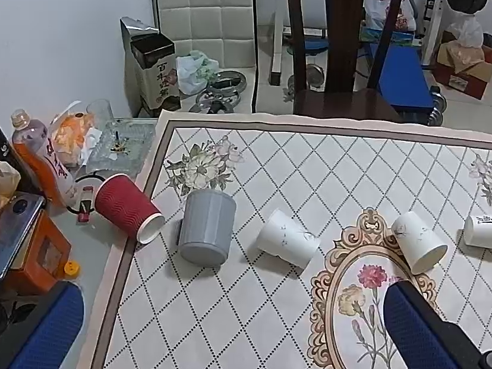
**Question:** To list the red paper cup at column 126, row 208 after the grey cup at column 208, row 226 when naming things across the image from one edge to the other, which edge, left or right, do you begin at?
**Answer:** right

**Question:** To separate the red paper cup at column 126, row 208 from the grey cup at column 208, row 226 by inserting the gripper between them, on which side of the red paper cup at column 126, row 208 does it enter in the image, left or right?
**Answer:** right

